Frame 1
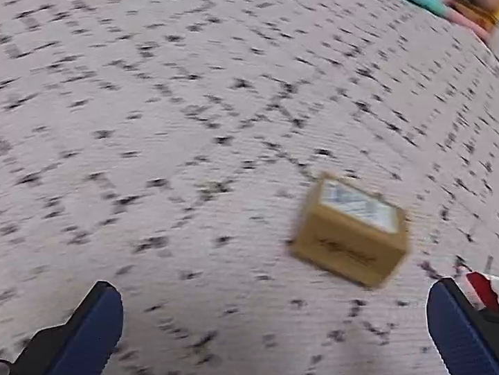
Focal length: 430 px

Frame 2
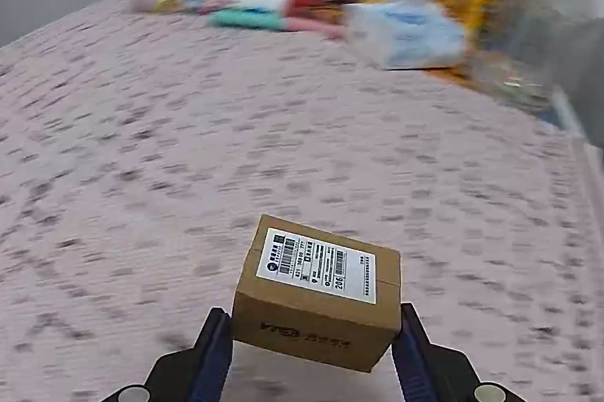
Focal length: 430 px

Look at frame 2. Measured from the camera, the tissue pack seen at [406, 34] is 429 millimetres away.
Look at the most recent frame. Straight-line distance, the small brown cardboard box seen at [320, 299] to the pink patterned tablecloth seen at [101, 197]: 188 millimetres.
